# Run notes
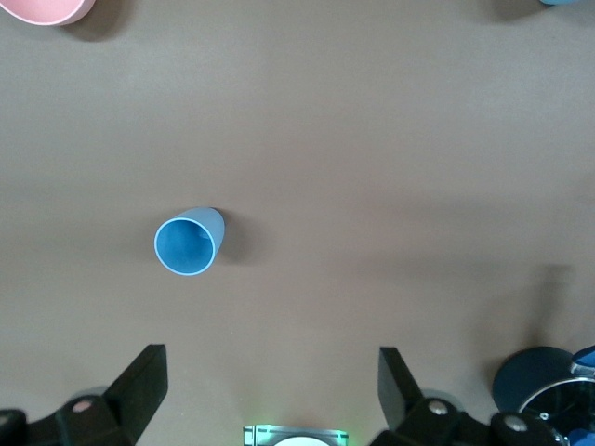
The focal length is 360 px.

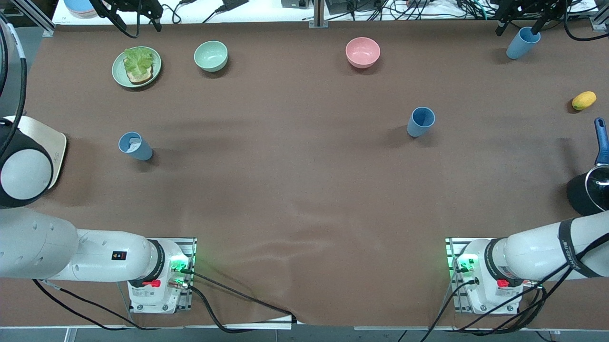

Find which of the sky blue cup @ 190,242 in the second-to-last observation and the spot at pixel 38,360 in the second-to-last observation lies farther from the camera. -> Of the sky blue cup @ 190,242 in the second-to-last observation and the spot at pixel 38,360 in the second-to-last observation, the more distant from the viewpoint is the spot at pixel 38,360 in the second-to-last observation.
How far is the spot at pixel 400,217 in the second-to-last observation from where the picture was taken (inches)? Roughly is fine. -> The camera's distance to the spot at pixel 400,217 in the second-to-last observation comes out to 21 inches.
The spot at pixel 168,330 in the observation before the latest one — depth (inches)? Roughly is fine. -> In camera coordinates, the spot at pixel 168,330 in the observation before the latest one has a depth of 24 inches.
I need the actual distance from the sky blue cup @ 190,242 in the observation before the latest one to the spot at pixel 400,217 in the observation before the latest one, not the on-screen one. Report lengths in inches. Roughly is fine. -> The straight-line distance between the sky blue cup @ 190,242 in the observation before the latest one and the spot at pixel 400,217 in the observation before the latest one is 12 inches.
